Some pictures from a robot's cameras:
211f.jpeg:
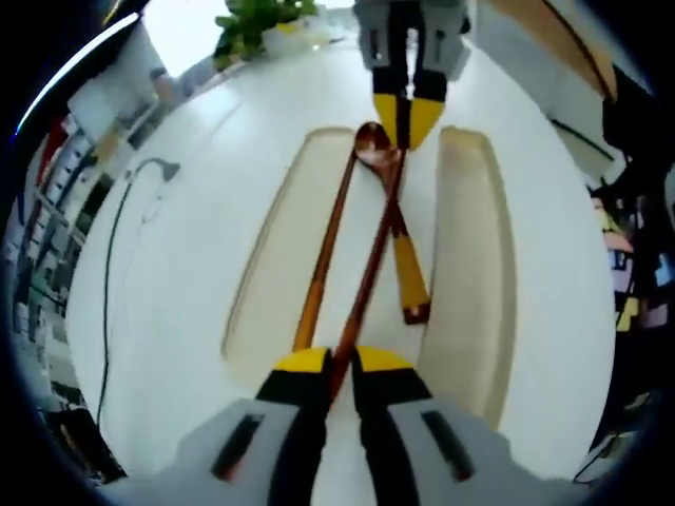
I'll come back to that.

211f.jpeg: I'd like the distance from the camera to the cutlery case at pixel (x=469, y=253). 13.0cm
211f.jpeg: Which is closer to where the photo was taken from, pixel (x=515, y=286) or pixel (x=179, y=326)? Pixel (x=515, y=286)
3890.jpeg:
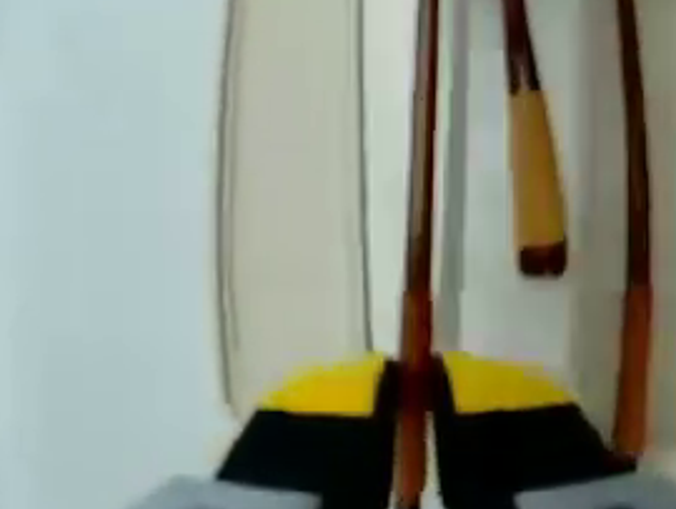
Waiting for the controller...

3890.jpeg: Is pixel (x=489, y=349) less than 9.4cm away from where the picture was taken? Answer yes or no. No
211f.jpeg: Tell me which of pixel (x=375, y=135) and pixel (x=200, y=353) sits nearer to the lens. Pixel (x=200, y=353)
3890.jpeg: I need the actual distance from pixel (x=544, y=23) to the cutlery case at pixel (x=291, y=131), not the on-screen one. 9.4cm
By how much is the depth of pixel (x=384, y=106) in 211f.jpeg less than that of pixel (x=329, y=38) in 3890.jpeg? 3.6cm
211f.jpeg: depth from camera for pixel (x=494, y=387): 8.9cm
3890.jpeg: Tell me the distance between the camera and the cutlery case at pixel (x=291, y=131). 18.0cm
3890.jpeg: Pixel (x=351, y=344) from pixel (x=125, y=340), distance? 10.1cm
